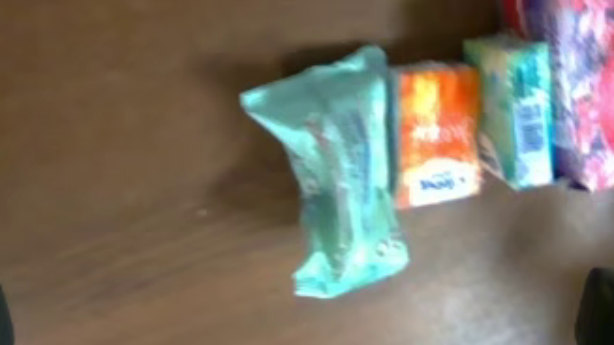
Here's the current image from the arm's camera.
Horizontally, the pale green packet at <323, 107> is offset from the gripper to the right.
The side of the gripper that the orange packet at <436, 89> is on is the right.
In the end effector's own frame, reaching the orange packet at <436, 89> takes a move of 7.3 cm to the right, 6.9 cm down and 22.0 cm forward.
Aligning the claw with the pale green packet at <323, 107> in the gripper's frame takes 1.3 cm to the right and 6.9 cm down.
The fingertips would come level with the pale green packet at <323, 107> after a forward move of 19.7 cm.
